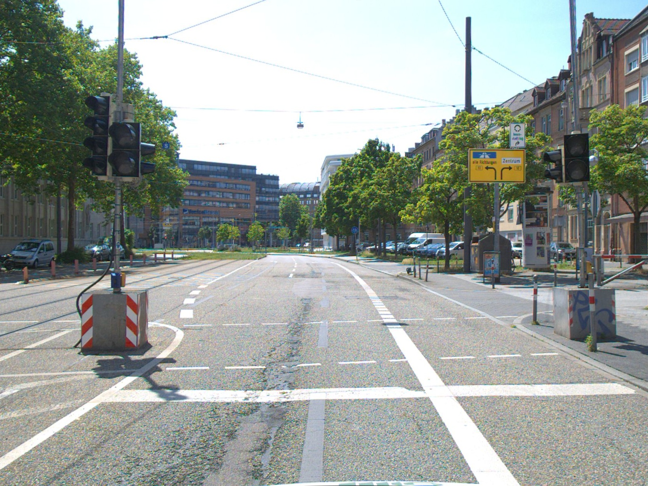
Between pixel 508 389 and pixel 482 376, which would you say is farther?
pixel 482 376

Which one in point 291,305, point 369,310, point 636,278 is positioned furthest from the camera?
point 636,278

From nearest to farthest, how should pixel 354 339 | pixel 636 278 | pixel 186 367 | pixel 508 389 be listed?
pixel 508 389 < pixel 186 367 < pixel 354 339 < pixel 636 278

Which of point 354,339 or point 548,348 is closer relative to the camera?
point 548,348

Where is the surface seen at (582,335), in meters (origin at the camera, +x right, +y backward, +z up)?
(4.13, -10.26, -1.41)

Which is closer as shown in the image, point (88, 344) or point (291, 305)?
point (88, 344)

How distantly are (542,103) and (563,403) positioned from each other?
6418cm

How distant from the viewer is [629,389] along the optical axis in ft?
22.7

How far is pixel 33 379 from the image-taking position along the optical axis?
7574 millimetres

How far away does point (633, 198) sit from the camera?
2960cm

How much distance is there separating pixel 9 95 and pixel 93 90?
467 cm

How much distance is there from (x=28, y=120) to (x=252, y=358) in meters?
37.2

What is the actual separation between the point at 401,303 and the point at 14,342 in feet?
29.5

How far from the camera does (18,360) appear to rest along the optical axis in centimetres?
887

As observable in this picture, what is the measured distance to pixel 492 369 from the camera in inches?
313

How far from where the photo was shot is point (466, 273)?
3055cm

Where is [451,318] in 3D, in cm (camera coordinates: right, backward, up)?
(259, -1318, -146)

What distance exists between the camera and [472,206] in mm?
27655

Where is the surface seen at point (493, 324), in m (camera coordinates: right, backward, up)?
(3.23, -12.38, -1.48)

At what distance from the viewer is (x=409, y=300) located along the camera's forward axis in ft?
57.7

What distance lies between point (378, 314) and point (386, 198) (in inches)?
1642

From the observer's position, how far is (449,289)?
73.3 ft

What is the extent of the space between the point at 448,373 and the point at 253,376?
7.48 ft
